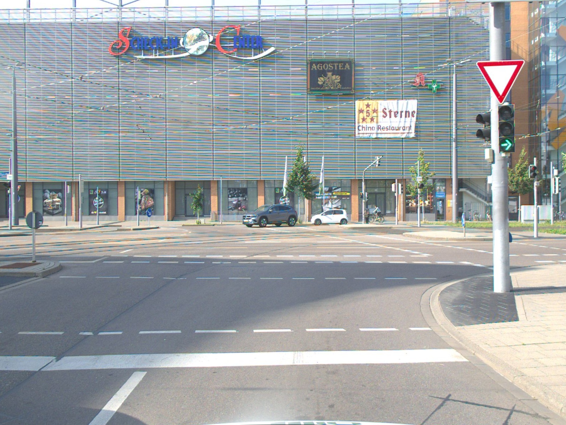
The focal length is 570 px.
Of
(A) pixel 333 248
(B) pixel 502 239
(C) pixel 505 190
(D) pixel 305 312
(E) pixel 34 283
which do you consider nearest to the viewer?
(D) pixel 305 312

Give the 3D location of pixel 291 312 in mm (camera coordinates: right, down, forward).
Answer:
(122, 1377, 8234)

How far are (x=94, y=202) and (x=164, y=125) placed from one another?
11.8 meters

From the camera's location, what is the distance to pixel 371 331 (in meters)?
7.17

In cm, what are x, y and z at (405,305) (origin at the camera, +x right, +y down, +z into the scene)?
(194, 140, 905)

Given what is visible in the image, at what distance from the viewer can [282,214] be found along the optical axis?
4206 cm

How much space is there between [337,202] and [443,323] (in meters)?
57.7

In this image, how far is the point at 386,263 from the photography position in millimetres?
14939

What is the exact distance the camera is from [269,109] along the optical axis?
64706 mm

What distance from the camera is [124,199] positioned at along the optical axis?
65.8 meters

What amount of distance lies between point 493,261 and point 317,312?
897cm

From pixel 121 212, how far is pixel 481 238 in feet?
163

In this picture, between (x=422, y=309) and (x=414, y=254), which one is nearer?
(x=422, y=309)

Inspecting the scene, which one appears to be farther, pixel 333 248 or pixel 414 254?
pixel 333 248

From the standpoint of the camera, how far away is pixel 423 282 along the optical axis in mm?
11976

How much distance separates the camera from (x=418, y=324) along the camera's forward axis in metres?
7.65

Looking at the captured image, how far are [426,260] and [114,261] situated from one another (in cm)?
845

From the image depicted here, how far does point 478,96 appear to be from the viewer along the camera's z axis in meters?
66.2

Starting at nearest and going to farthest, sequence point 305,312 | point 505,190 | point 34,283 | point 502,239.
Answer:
point 305,312 < point 34,283 < point 502,239 < point 505,190

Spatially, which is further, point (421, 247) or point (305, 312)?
point (421, 247)

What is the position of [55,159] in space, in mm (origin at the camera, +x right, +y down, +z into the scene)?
(-26020, -5752, 65303)

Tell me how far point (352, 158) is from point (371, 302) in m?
56.0

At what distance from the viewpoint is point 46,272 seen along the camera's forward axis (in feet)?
39.5
